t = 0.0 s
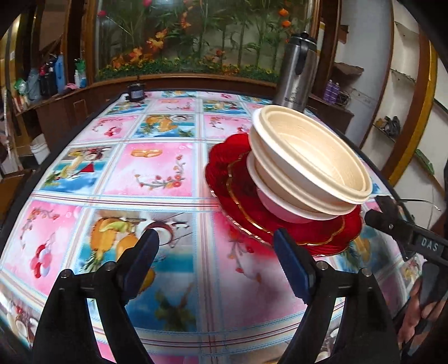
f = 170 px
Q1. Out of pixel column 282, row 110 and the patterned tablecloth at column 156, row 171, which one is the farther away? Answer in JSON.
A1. {"answer": "patterned tablecloth at column 156, row 171"}

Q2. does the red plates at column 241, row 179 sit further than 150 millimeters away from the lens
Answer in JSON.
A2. {"answer": true}

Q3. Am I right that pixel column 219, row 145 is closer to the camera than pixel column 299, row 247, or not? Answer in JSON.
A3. {"answer": false}

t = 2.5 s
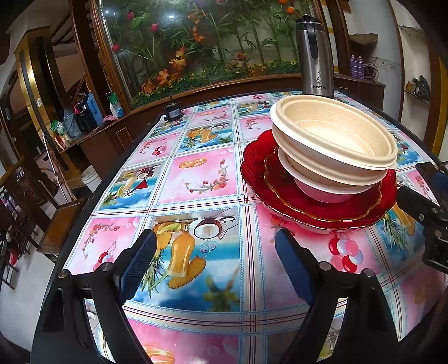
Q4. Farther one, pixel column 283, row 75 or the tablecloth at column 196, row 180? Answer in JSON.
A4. {"answer": "pixel column 283, row 75"}

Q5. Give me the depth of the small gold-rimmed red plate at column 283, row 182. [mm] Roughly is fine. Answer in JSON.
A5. {"answer_mm": 202}

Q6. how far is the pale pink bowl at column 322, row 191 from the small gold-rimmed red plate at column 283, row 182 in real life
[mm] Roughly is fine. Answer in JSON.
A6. {"answer_mm": 70}

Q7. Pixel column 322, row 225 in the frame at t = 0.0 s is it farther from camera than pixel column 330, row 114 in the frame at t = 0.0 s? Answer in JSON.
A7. {"answer": false}

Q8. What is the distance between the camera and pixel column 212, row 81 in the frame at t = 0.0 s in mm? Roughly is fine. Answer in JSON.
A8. {"answer_mm": 1130}

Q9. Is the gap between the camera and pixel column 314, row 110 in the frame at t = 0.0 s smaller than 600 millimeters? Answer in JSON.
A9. {"answer": false}

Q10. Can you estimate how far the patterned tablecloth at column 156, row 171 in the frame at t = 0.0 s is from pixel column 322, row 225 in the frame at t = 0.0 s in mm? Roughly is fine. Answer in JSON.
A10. {"answer_mm": 234}

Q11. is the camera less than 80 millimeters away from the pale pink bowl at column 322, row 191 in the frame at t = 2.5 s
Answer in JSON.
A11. {"answer": false}

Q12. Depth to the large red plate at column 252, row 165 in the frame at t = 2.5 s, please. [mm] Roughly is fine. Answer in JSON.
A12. {"answer_mm": 207}

